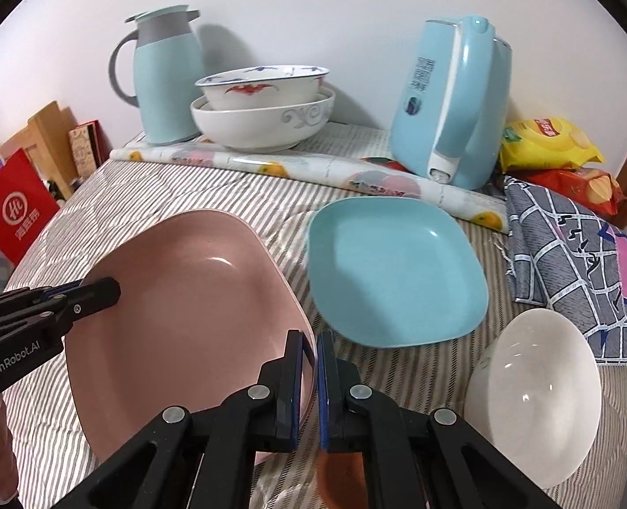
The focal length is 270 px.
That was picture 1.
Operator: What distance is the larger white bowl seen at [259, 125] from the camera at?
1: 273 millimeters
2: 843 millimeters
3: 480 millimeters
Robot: 1
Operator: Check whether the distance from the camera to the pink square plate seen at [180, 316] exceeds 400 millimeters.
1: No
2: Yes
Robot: 1
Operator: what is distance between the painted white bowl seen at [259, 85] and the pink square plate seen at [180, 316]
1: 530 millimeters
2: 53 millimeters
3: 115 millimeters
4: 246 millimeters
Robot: 4
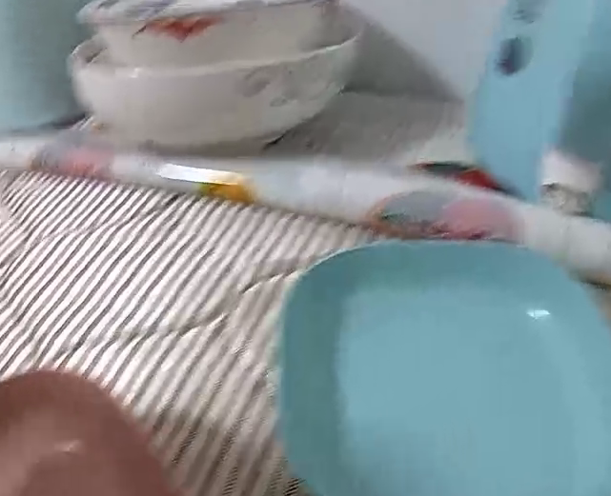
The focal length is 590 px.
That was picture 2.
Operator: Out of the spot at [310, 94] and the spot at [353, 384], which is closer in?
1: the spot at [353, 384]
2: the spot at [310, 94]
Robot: 1
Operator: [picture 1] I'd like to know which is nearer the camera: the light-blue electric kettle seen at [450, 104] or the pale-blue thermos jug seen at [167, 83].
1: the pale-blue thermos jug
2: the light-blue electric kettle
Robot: 2
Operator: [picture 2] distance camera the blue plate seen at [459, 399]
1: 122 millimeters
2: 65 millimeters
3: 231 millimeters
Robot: 3
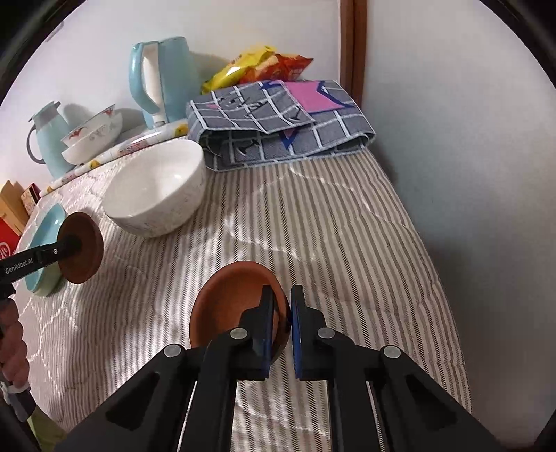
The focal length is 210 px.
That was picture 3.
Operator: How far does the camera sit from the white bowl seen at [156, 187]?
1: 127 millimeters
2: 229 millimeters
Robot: 2
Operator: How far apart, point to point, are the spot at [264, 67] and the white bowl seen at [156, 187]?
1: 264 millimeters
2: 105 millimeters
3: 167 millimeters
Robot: 1
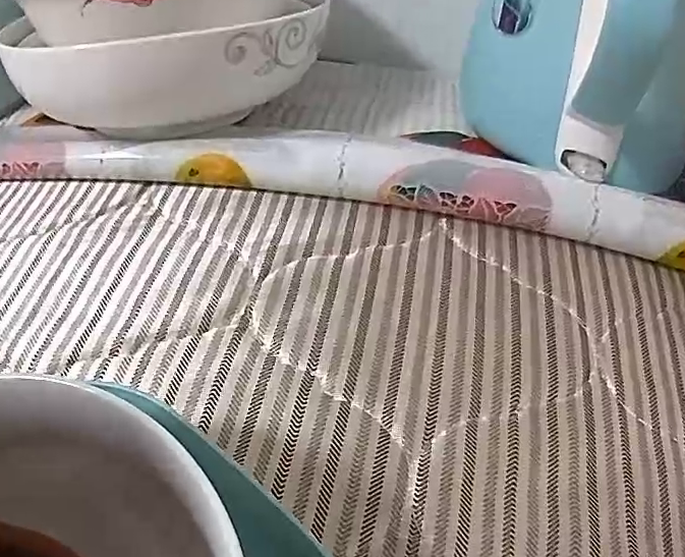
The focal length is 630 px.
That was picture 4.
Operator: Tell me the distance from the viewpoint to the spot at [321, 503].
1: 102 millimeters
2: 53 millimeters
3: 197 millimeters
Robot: 3
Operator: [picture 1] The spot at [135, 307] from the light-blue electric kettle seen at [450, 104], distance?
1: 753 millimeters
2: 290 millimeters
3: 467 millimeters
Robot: 2
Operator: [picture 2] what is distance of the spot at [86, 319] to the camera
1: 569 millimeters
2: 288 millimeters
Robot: 2
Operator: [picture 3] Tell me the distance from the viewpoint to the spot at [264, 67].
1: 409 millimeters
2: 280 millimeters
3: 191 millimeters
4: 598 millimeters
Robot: 2
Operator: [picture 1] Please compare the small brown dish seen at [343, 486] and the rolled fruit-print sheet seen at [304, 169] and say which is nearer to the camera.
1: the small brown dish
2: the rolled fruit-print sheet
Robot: 1
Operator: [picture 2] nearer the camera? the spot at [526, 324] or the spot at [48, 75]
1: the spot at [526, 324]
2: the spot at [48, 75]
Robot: 1
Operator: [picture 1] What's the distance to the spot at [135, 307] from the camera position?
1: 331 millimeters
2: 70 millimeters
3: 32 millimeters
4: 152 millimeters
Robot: 4
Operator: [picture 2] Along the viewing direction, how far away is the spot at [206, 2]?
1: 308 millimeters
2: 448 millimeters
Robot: 2
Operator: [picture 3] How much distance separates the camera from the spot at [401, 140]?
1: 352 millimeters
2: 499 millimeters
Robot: 1
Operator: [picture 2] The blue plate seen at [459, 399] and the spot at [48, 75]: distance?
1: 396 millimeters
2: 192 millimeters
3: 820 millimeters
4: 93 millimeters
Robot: 1
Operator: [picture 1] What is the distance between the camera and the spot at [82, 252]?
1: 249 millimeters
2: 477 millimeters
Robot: 1
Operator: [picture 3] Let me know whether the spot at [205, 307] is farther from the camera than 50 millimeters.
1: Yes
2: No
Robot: 1
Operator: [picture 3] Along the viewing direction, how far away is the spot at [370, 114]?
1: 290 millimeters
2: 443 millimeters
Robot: 2
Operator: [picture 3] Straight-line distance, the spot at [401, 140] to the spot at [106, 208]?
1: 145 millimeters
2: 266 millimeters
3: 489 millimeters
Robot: 3
